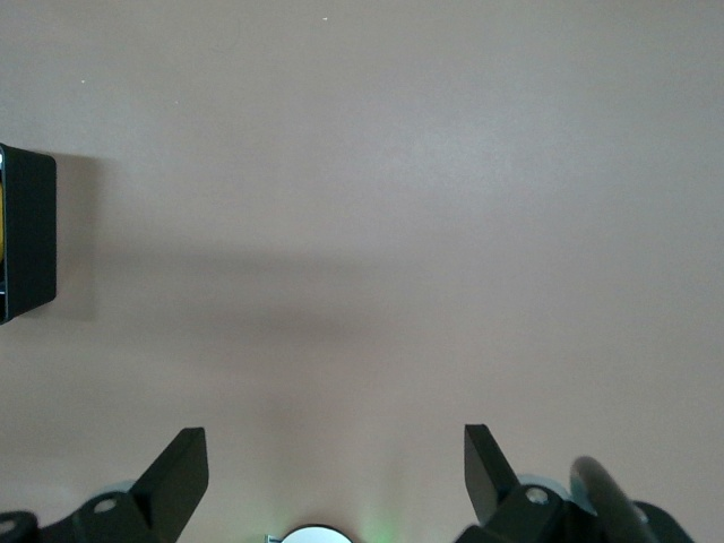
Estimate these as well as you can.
I'd like the distance from the camera to the box near (x=24, y=232). Report lengths in cm. Answer in a sentence.

The depth at the box near (x=24, y=232) is 59.0 cm.

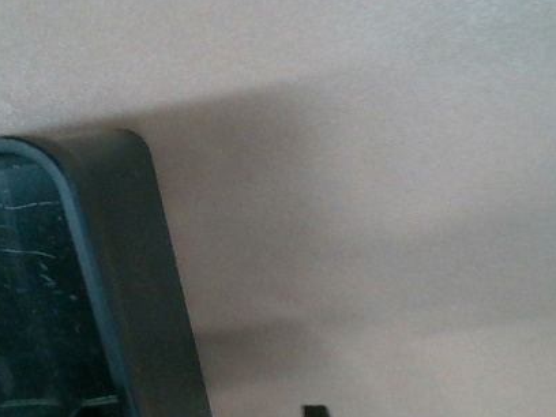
I'd like the distance from the camera to the box wall near (x=166, y=369). Report lengths in cm. Answer in a sentence.

The depth at the box wall near (x=166, y=369) is 15.3 cm.

